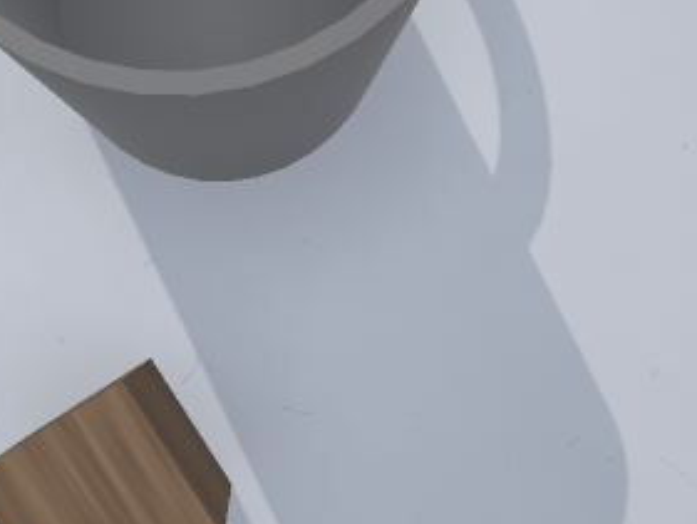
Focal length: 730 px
closer to viewer the surface at (378, 413) vs the cube near (107, 497): The cube near (107, 497)
the surface at (670, 60) depth from viewpoint: 19.5 centimeters
the surface at (378, 254) distance from lens: 18.6 centimeters
sensor-to-surface at (613, 130) distance: 19.3 centimeters
depth at the surface at (549, 378): 19.1 centimeters
the surface at (544, 182) camera range: 19.1 centimeters
